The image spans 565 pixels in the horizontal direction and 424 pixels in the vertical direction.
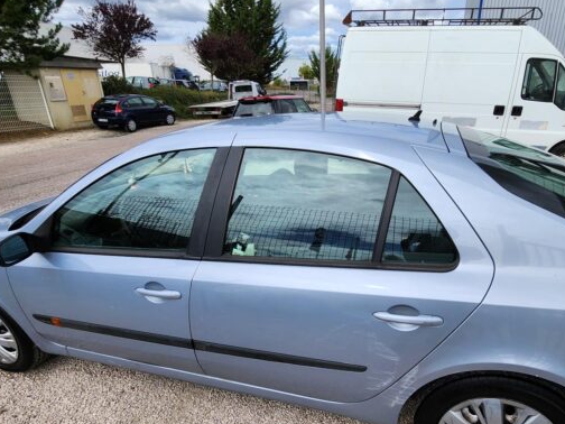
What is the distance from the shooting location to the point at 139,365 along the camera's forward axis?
2.21 m

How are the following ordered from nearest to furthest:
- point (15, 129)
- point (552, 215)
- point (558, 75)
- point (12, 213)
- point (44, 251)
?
point (552, 215), point (44, 251), point (12, 213), point (558, 75), point (15, 129)

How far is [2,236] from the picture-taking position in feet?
7.99

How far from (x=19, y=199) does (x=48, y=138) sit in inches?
375

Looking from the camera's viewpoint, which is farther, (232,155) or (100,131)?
(100,131)

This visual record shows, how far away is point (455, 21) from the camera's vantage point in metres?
6.84

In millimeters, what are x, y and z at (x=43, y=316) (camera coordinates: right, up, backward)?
(-1317, -601, -2322)

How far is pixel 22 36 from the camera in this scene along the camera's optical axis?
50.9 feet

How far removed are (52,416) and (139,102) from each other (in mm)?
16989

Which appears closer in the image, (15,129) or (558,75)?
(558,75)

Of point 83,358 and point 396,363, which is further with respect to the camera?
point 83,358

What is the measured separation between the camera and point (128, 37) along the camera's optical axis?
1010 inches

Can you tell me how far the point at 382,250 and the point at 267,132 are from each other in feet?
2.62

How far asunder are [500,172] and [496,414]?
0.99m

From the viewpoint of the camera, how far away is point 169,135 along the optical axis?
6.98 ft

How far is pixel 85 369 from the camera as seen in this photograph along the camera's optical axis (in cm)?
268

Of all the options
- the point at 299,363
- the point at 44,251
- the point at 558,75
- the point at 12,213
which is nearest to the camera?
the point at 299,363

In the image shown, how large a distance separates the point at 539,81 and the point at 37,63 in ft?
54.1

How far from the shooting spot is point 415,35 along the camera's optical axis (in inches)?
271

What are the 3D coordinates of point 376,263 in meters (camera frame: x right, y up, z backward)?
(0.38, -0.21, -1.53)

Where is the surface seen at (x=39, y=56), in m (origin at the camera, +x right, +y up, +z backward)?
(-8.63, 5.50, -16.11)

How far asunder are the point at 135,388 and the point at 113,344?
49cm

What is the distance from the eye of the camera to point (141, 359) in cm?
216
